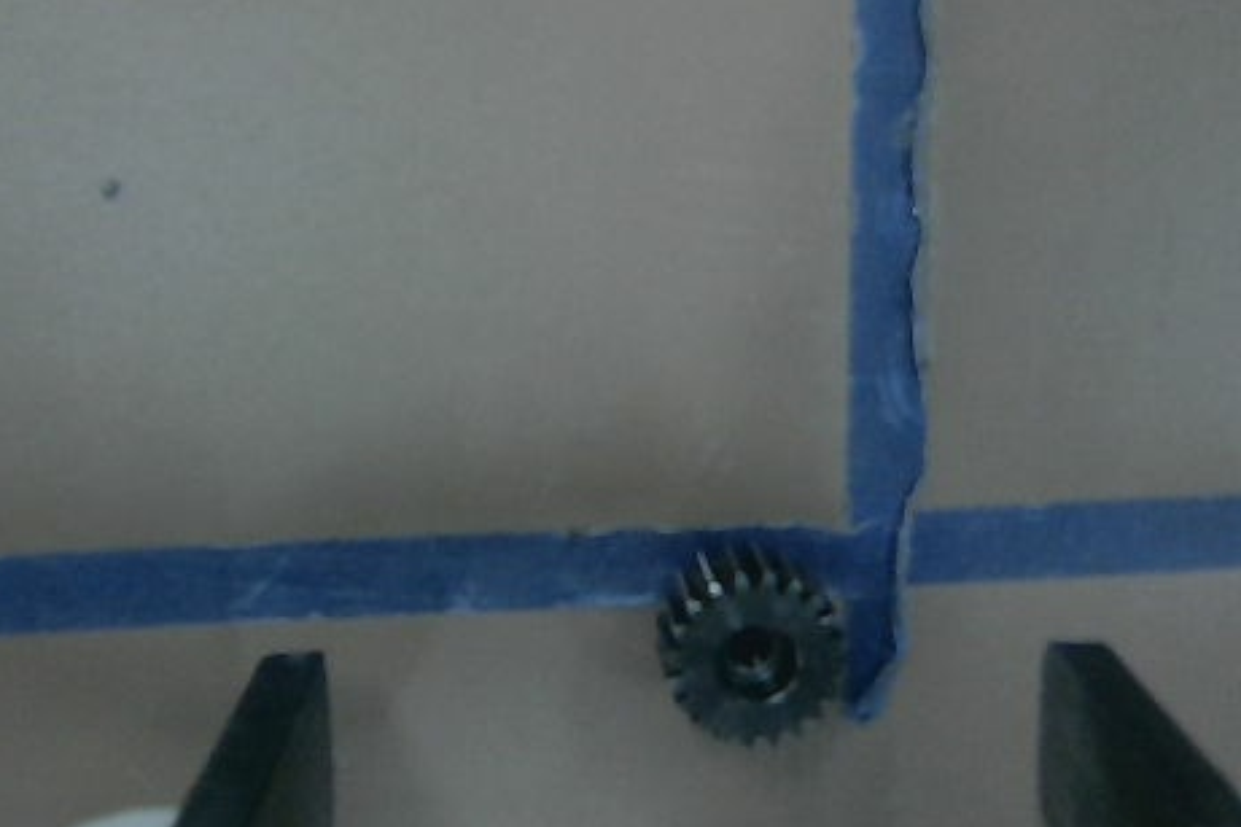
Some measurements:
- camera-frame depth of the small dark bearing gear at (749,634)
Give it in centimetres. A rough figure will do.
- I'd estimate 16 cm.
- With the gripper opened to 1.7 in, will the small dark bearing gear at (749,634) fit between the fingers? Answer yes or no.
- yes
